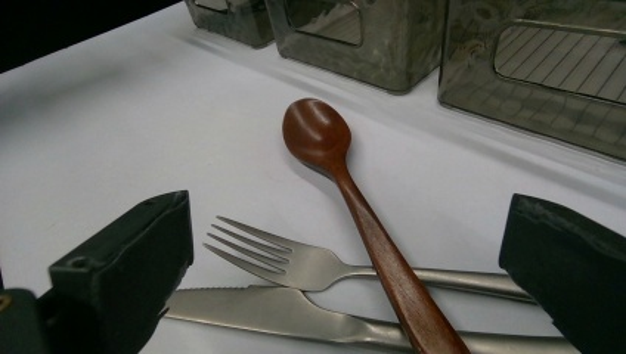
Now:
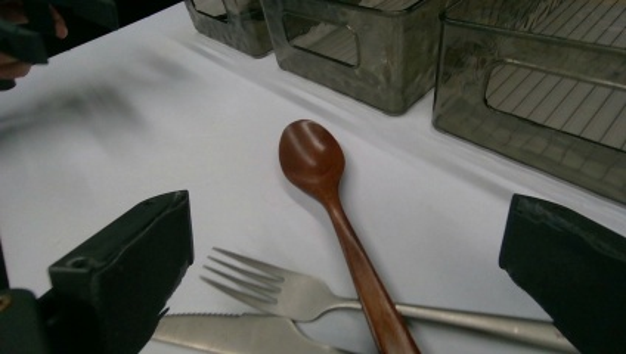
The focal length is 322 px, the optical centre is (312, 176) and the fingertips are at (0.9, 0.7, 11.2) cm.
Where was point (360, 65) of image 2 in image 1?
[364, 43]
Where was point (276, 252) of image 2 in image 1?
[282, 226]
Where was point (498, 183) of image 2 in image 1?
[508, 152]
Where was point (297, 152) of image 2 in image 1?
[302, 128]
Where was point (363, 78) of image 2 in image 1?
[367, 58]
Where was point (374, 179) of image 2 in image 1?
[381, 152]
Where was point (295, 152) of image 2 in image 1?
[299, 128]
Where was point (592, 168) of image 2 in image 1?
[608, 131]
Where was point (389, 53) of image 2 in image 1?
[393, 28]
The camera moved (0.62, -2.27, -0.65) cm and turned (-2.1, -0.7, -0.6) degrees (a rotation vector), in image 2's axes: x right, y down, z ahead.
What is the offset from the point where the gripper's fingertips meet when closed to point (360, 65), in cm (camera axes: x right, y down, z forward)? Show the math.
Match in image 1: (364, 43)
Lens distortion: small
Without the rotation = (364, 43) rotated by (2.1, 0.7, 0.6) degrees = (370, 29)
Disparity in y = 29 - 65 = -36 px
Pixels from centre = 29 - 176 = -147 px
Depth = (focal length * move down - pixels from centre * move ahead) / disparity = (322 * (-2.27) - (-147) * (-0.65)) / (-36) = (-730.94 - 95.55) / (-36) = -826.49 / (-36) = 23.0 cm
Right of the camera = (x - centre x) * depth / focal length = (360 - 312) * 23.0 / 322 = 3.4 cm
Down from the camera = (y - centre y) * depth / focal length = (65 - 176) * 23.0 / 322 = -7.9 cm
Offset = (right, down, depth) - fingertips = (3.4, -7.9, 23.0) - (0.9, 0.7, 11.2) = (2.5, -8.6, 11.8) cm
Between the fingers? no
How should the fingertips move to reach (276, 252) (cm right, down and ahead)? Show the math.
Match in image 1: (282, 226)
Lens distortion: small
Without the rotation = (282, 226) rotated by (2.1, 0.7, 0.6) degrees = (286, 214)
Disparity in y = 214 - 252 = -38 px
Pixels from centre = 214 - 176 = 38 px
Depth = (focal length * move down - pixels from centre * move ahead) / disparity = (322 * (-2.27) - 38 * (-0.65)) / (-38) = (-730.94 - (-24.7)) / (-38) = -706.24 / (-38) = 18.6 cm
Right of the camera = (x - centre x) * depth / focal length = (276 - 312) * 18.6 / 322 = -2.1 cm
Down from the camera = (y - centre y) * depth / focal length = (252 - 176) * 18.6 / 322 = 4.4 cm
Offset = (right, down, depth) - fingertips = (-2.1, 4.4, 18.6) - (0.9, 0.7, 11.2) = (-3.0, 3.7, 7.4) cm
Between the fingers? no
